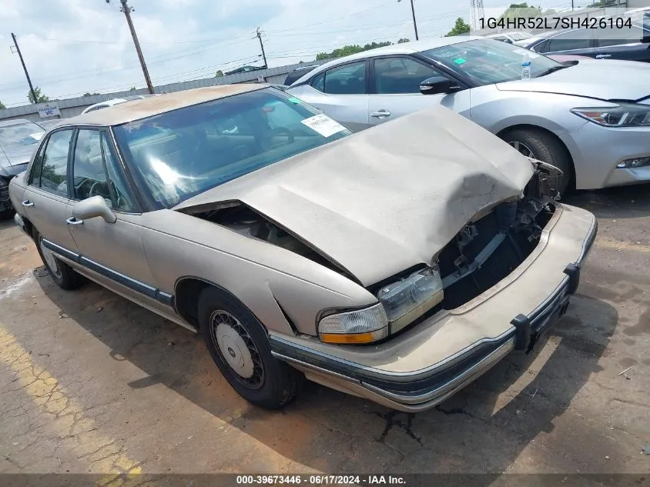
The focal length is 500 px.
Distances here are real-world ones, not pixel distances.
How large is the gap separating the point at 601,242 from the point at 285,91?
2767mm

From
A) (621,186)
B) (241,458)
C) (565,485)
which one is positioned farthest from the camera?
(621,186)

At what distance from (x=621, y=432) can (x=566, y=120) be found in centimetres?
289

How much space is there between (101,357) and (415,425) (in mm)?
2411

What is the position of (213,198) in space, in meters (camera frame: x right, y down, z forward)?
(-0.58, -0.24, 2.62)

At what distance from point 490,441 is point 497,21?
12.1 meters

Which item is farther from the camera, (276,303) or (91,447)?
(91,447)

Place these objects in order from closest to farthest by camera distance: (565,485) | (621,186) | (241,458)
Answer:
(565,485)
(241,458)
(621,186)

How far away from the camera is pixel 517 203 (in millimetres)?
3062

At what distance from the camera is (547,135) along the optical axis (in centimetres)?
442

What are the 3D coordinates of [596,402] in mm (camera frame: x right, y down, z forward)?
(1297, 762, 2392)

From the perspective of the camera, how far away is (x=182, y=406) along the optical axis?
116 inches

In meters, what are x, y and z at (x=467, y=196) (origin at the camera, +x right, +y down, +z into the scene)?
(0.73, -0.24, 2.56)

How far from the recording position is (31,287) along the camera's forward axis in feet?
17.3

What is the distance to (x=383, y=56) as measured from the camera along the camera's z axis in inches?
217

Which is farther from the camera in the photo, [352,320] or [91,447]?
[91,447]

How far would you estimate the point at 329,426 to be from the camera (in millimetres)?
2555

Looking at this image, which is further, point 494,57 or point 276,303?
point 494,57

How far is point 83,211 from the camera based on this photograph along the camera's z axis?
2.95 m

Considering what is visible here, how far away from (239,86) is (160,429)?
2551mm

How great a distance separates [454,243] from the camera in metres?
2.66

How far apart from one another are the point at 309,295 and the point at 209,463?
1080mm

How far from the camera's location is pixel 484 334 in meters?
2.10
